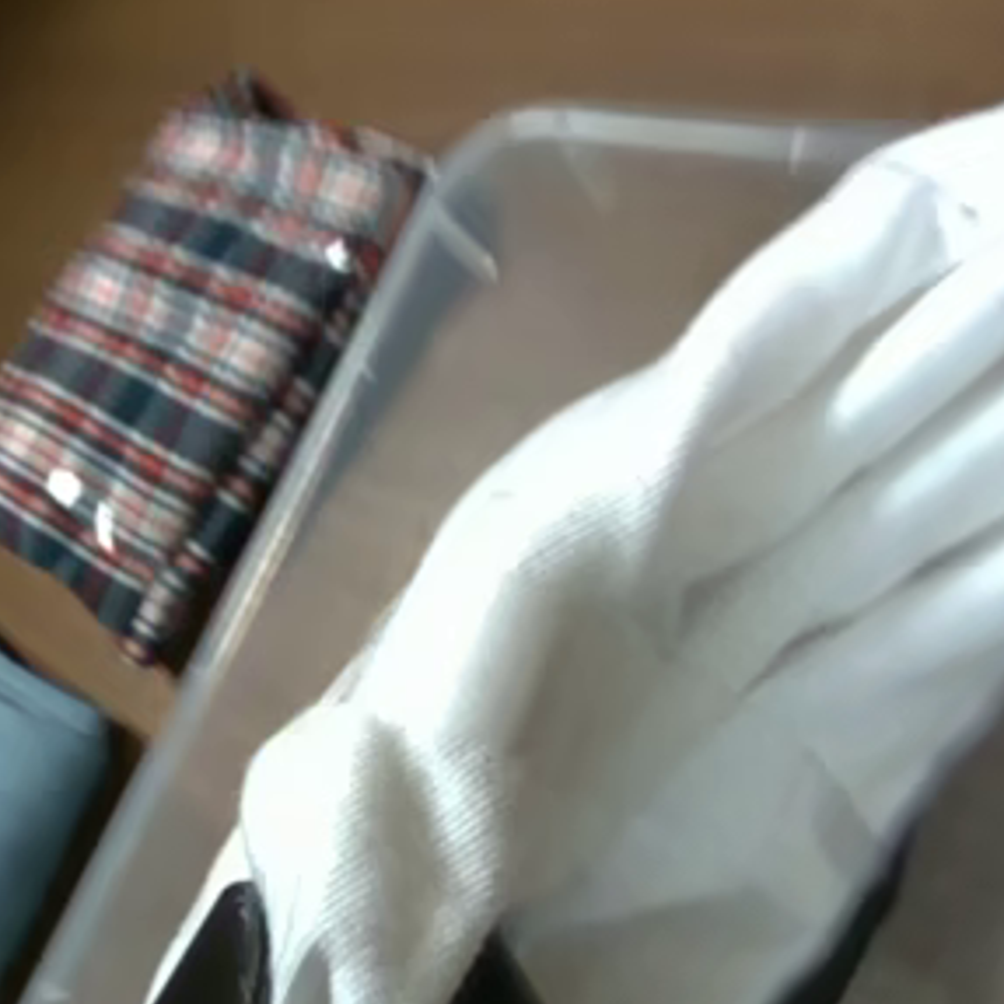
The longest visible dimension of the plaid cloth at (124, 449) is 19.9 centimeters.
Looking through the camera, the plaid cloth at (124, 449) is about 44.3 centimeters away.
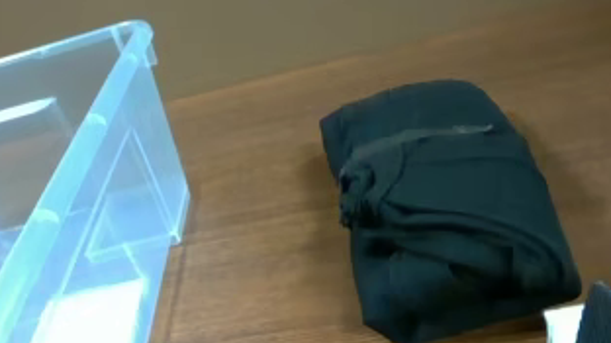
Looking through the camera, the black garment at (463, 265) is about 28.6 centimeters away.
